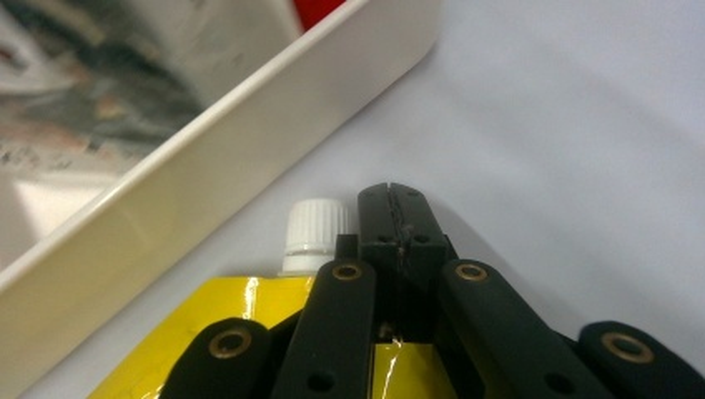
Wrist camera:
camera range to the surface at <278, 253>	4.6 in
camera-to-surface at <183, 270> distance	4.7 in
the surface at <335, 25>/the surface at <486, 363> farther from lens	the surface at <335, 25>
